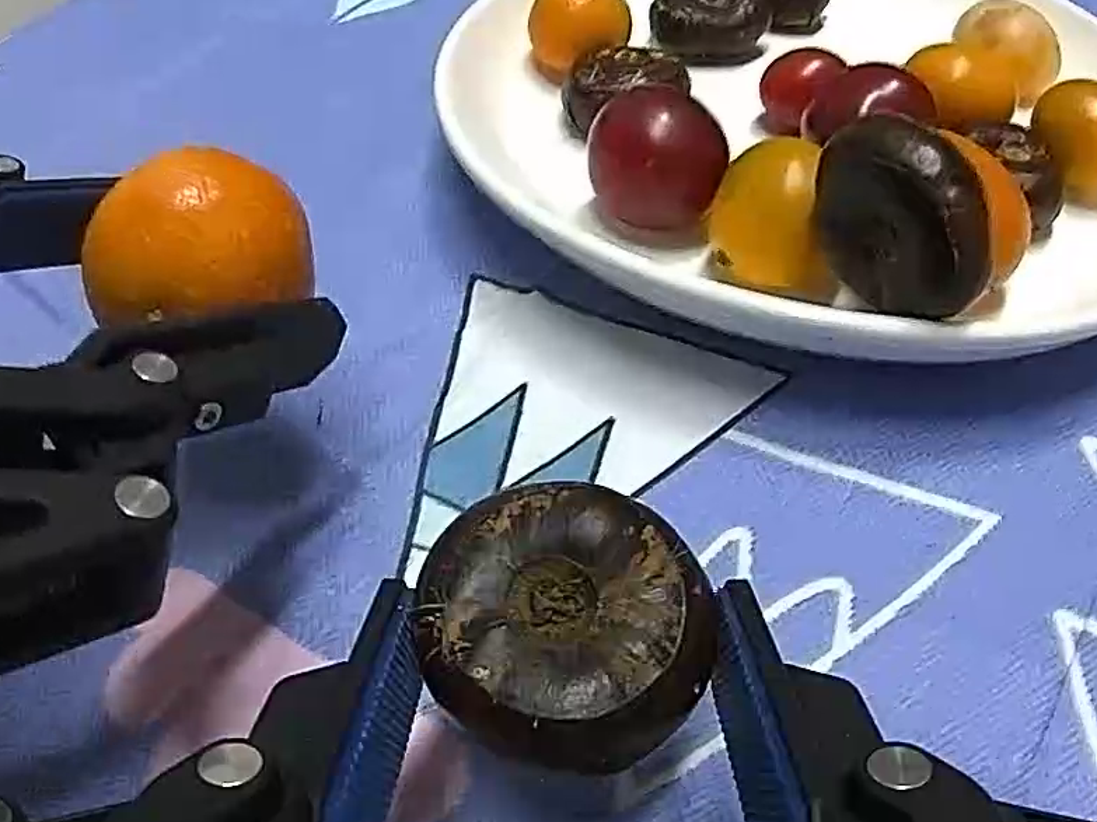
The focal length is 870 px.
Which horizontal direction does the orange located at column 201, row 231 take toward the dark brown fruit located at column 566, row 616 in this image, right or left?
Answer: right
In this gripper camera view, is the dark brown fruit located at column 566, row 616 too wide to fit between fingers that open to 5.5 centimeters? Answer yes or no.
Answer: no
Compared to the dark brown fruit located at column 566, row 616, is the orange located at column 201, row 231 down or up on screen?
Answer: up
